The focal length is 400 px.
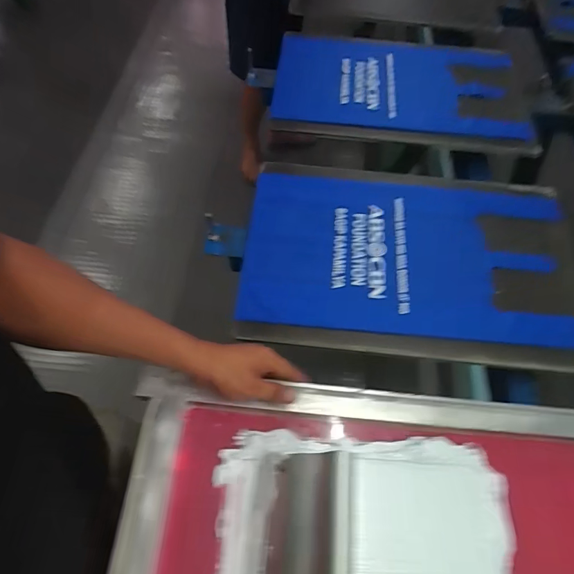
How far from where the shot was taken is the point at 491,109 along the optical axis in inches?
39.13

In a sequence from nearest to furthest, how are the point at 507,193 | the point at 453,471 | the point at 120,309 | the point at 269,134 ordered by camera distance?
the point at 120,309
the point at 453,471
the point at 507,193
the point at 269,134

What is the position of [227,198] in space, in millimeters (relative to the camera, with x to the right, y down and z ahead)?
(-301, -447, 2051)

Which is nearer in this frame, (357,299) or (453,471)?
(453,471)

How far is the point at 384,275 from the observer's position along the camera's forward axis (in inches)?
27.16

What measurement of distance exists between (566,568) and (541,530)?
42 mm

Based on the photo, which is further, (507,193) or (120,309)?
(507,193)

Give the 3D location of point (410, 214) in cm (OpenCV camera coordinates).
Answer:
(23.6, -13.7, 76.2)

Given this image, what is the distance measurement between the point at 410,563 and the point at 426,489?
0.082 m

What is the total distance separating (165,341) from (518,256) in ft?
2.015

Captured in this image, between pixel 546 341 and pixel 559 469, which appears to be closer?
pixel 559 469

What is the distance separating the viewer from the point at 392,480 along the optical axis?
483mm

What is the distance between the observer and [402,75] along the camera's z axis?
40.11 inches

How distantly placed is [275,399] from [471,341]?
34.7 cm

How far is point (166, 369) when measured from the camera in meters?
0.496

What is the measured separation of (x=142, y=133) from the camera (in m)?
2.194

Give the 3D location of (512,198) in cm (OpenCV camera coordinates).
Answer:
(42.9, -16.7, 75.9)

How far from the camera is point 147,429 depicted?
0.468m

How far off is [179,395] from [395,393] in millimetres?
276

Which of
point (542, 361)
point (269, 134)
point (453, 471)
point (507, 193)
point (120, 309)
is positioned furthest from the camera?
point (269, 134)

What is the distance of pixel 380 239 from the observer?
2.395 feet

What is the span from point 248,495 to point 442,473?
9.53 inches

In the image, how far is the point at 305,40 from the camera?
3.473 feet
